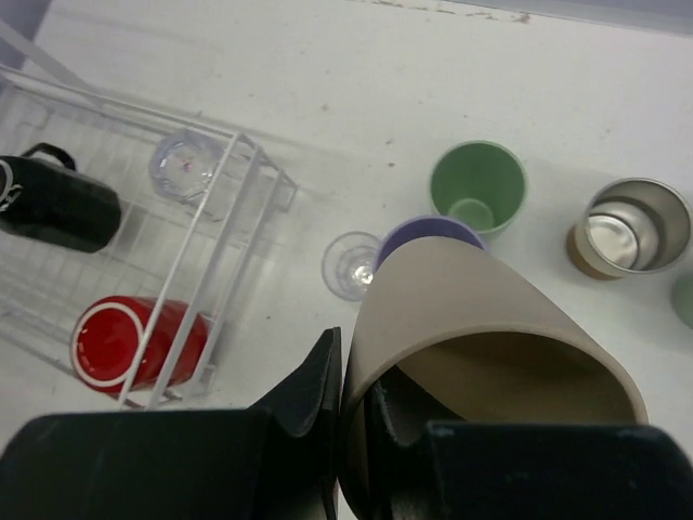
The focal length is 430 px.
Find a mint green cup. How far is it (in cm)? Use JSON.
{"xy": [478, 189], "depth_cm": 41.3}
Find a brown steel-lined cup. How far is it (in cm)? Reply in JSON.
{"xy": [633, 228], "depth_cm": 39.4}
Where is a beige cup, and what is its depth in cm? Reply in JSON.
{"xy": [417, 314], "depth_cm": 10.5}
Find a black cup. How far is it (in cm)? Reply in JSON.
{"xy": [51, 205], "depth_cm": 39.4}
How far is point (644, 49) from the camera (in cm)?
43.1
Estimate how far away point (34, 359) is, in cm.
52.1
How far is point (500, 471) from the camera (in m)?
0.031
